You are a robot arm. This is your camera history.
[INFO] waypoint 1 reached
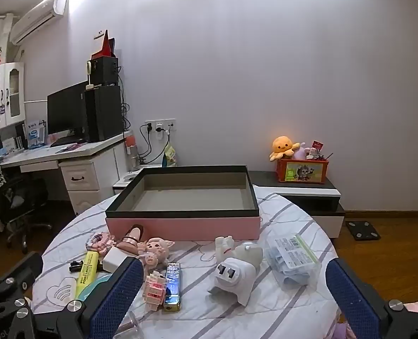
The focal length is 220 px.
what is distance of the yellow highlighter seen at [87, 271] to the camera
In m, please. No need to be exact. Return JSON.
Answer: {"value_m": 0.3}
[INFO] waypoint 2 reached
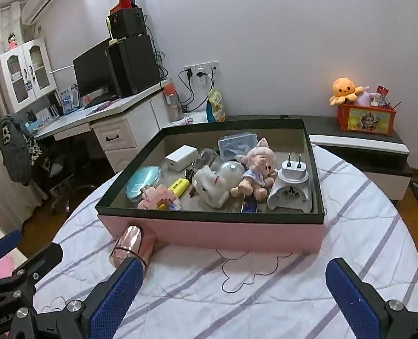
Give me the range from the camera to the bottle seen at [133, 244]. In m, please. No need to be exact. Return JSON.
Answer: {"value_m": 0.2}
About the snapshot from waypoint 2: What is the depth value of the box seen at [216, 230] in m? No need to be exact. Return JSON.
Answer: {"value_m": 0.2}
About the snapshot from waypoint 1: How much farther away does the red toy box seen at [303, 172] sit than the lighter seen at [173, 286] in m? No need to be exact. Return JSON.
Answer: {"value_m": 1.1}
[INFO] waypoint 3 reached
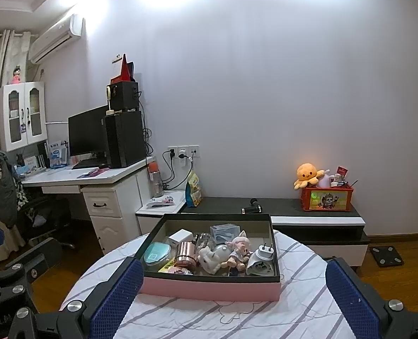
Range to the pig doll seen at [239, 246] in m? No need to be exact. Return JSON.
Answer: {"value_m": 0.4}
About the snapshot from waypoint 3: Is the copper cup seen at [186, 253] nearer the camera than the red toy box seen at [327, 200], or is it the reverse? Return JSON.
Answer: {"value": "copper cup"}
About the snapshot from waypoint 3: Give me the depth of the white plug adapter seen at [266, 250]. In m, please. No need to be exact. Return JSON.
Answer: {"value_m": 0.4}
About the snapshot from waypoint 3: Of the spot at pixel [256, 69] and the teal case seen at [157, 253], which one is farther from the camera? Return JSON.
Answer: {"value": "spot at pixel [256, 69]"}
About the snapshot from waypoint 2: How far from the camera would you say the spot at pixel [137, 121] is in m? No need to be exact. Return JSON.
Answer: {"value_m": 1.2}
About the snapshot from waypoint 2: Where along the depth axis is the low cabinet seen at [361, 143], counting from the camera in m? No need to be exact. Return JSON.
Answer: {"value_m": 0.9}
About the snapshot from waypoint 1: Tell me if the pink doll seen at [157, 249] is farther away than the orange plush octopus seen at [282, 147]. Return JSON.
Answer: {"value": false}
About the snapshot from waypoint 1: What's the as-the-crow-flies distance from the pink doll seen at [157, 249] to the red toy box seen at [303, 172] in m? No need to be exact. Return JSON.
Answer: {"value_m": 1.3}
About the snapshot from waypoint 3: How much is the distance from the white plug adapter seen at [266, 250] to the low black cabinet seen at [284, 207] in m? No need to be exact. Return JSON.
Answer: {"value_m": 1.1}
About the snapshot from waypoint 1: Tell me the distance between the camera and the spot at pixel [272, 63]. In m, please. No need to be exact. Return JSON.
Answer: {"value_m": 1.4}
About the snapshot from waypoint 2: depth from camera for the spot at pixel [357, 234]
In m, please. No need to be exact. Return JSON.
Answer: {"value_m": 0.2}
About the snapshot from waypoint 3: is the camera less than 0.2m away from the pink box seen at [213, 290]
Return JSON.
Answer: {"value": false}
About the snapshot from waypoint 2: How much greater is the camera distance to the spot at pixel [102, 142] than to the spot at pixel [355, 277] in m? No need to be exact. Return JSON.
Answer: {"value_m": 1.2}
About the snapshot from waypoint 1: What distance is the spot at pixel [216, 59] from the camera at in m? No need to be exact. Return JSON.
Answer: {"value_m": 1.4}
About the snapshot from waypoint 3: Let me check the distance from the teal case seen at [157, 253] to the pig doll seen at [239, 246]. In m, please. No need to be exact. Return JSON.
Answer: {"value_m": 0.2}
